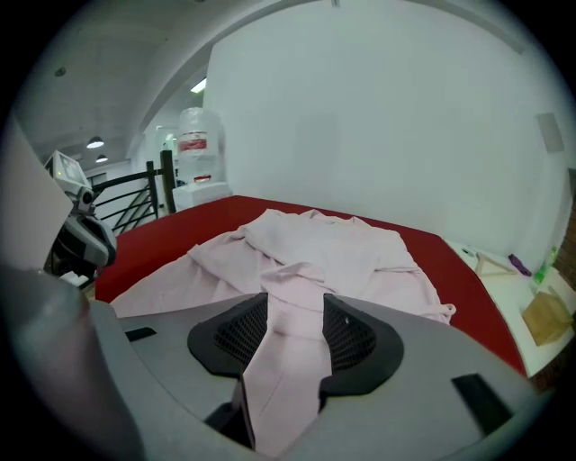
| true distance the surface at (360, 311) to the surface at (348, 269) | 0.197 m. |
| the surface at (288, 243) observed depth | 0.329 m. |
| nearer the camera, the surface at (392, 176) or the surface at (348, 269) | The surface at (348, 269). |
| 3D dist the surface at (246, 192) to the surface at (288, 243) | 0.639 m. |
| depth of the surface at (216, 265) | 0.234 m. |
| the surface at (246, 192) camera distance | 0.829 m. |
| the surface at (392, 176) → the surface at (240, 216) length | 0.649 m. |
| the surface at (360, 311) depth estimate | 0.073 m. |
